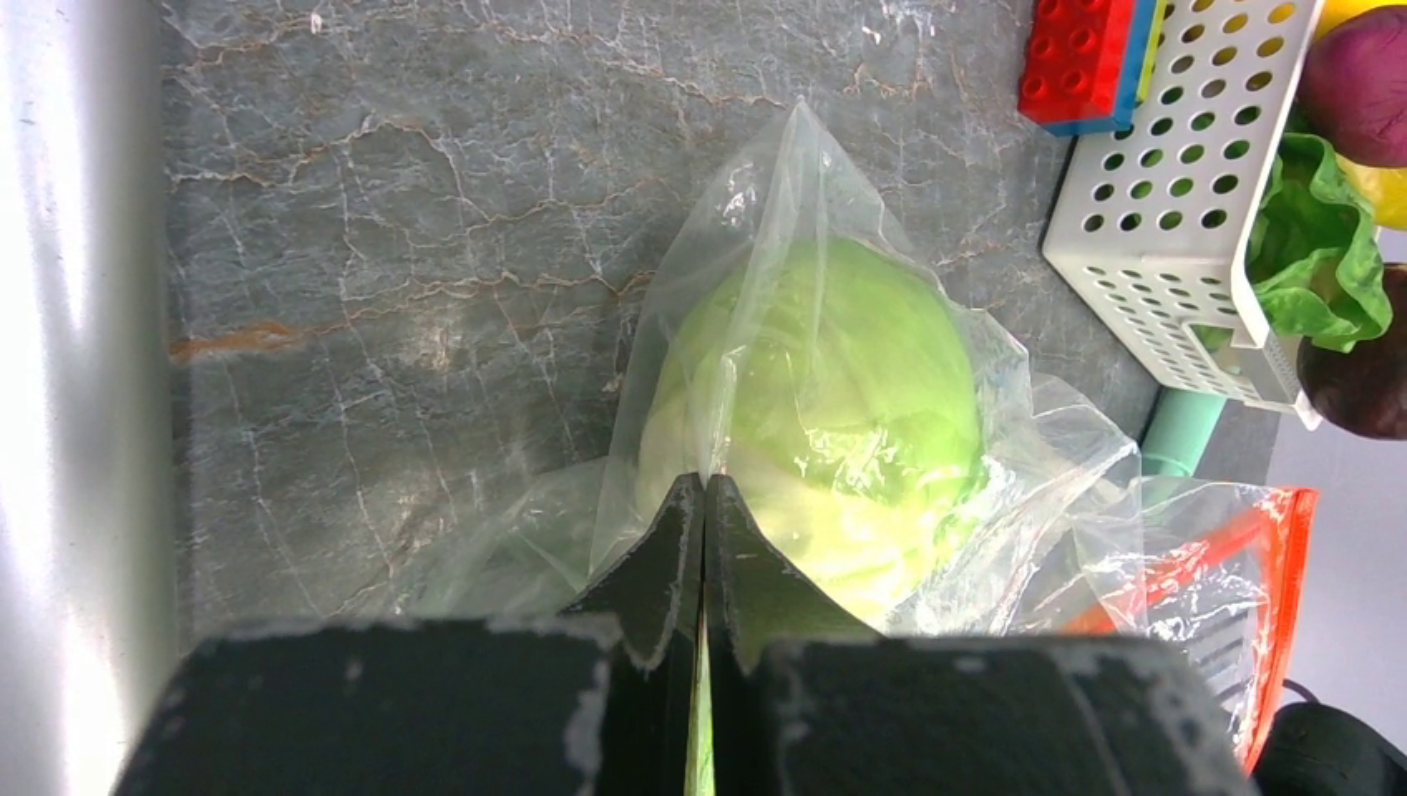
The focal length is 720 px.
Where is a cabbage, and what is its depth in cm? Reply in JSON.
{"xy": [813, 393], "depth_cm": 15.2}
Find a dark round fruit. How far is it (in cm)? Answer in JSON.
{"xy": [1356, 382], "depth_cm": 34.4}
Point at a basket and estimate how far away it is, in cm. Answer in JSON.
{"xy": [1165, 181], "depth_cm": 29.4}
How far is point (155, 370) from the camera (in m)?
0.133
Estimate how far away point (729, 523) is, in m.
0.114
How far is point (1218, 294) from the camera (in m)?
0.294
